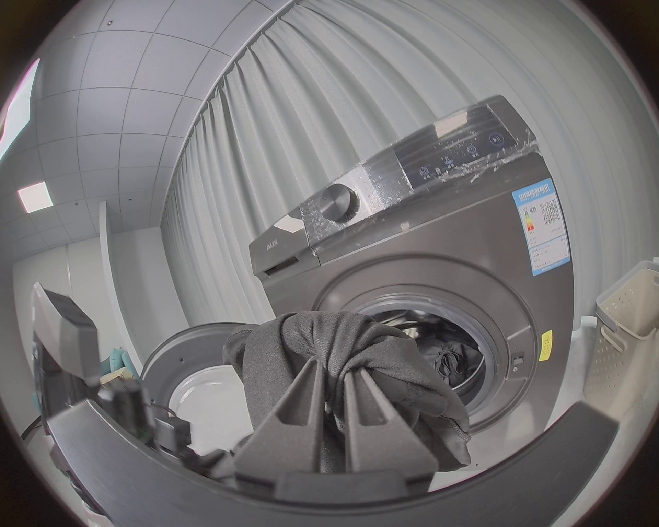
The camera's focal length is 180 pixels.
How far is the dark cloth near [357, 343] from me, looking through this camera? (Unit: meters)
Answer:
0.081 m
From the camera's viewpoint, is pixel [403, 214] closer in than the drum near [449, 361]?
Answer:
yes
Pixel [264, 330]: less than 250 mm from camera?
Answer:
yes
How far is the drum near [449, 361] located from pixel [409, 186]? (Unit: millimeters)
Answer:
407 mm
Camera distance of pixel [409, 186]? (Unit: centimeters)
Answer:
21.1 cm
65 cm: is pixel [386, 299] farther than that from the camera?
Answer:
no
